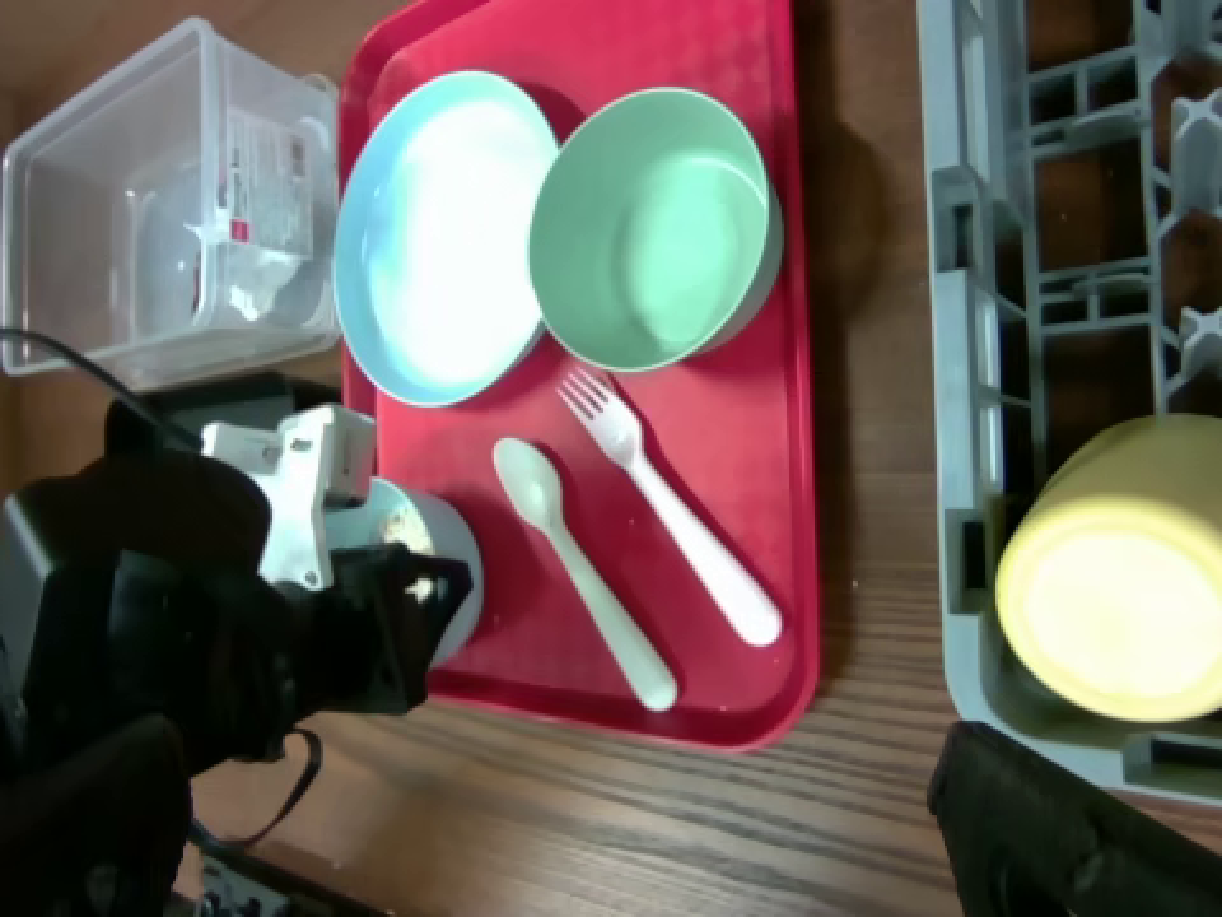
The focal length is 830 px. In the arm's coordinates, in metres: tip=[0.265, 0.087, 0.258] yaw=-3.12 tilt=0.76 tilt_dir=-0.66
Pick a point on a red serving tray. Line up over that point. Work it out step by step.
Red serving tray: at (584, 49)
Spot straight below the gripper: (981, 565)
Offset right in the picture ≈ -0.185 m
Offset up in the picture ≈ 0.252 m
Picture right, in the arm's axes = (cos(yaw), sin(yaw)) = (cos(-3.12), sin(-3.12)) = (-1.000, -0.022)
Picture up, in the arm's axes = (-sin(yaw), cos(yaw)) = (0.022, -1.000)
Move = offset right * picture right + offset up * picture up = -0.185 * (-1.000, -0.022) + 0.252 * (0.022, -1.000) = (0.191, -0.248) m
Target = tip + move = (0.265, 0.087) + (0.191, -0.248) = (0.456, -0.161) m
Distance to move = sqrt(0.191^2 + (-0.248)^2) = 0.313 m
Already lined up (within 0.02 m)? 0.313 >= 0.02, so no
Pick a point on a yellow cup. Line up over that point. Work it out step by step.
Yellow cup: at (1172, 551)
Spot straight below the gripper: (981, 565)
Offset right in the picture ≈ 0.058 m
Offset up in the picture ≈ 0.016 m
Picture right, in the arm's axes = (cos(yaw), sin(yaw)) = (cos(-3.12), sin(-3.12)) = (-1.000, -0.022)
Picture up, in the arm's axes = (-sin(yaw), cos(yaw)) = (0.022, -1.000)
Move = offset right * picture right + offset up * picture up = 0.058 * (-1.000, -0.022) + 0.016 * (0.022, -1.000) = (-0.058, -0.017) m
Target = tip + move = (0.265, 0.087) + (-0.058, -0.017) = (0.207, 0.070) m
Distance to move = sqrt((-0.058)^2 + (-0.017)^2) = 0.060 m
Already lined up (within 0.02 m)? 0.060 >= 0.02, so no
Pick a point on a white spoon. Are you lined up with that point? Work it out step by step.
White spoon: at (528, 472)
Spot straight below the gripper: (981, 565)
Offset right in the picture ≈ -0.213 m
Offset up in the picture ≈ 0.034 m
Picture right, in the arm's axes = (cos(yaw), sin(yaw)) = (cos(-3.12), sin(-3.12)) = (-1.000, -0.022)
Picture up, in the arm's axes = (-sin(yaw), cos(yaw)) = (0.022, -1.000)
Move = offset right * picture right + offset up * picture up = -0.213 * (-1.000, -0.022) + 0.034 * (0.022, -1.000) = (0.214, -0.029) m
Target = tip + move = (0.265, 0.087) + (0.214, -0.029) = (0.479, 0.058) m
Distance to move = sqrt(0.214^2 + (-0.029)^2) = 0.216 m
Lined up (within 0.02 m)? 0.216 >= 0.02, so no
